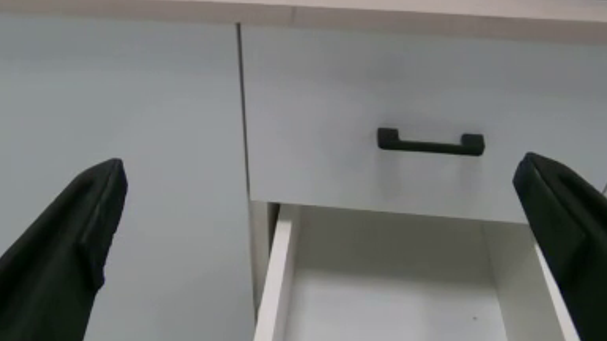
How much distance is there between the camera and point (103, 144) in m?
0.564

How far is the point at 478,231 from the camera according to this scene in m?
0.801

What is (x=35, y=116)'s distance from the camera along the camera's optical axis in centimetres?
55.0

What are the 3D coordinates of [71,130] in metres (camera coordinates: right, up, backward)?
(-0.251, 0.043, -0.556)

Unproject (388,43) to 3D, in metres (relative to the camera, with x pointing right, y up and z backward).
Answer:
(0.073, 0.111, -0.466)

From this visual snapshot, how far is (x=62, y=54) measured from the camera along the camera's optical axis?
501mm

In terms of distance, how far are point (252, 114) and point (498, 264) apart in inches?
16.54

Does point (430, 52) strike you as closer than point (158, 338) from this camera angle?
Yes

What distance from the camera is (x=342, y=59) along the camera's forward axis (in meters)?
0.479

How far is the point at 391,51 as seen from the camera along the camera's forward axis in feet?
1.542

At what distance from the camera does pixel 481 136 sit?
0.515m

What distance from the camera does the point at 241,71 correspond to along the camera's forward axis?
500mm

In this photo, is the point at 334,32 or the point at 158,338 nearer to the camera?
the point at 334,32

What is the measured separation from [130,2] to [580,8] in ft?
1.239

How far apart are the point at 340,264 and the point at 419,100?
0.324 metres

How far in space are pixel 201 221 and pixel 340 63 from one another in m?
0.264

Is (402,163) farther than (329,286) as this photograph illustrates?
No

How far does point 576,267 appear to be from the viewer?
0.108m

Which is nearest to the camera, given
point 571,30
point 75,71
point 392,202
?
point 571,30

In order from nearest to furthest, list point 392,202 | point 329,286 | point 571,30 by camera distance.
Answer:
point 571,30
point 392,202
point 329,286

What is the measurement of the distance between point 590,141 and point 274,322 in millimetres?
358

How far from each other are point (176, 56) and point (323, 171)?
190 mm

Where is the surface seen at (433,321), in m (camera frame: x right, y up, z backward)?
(0.172, -0.200, -0.681)
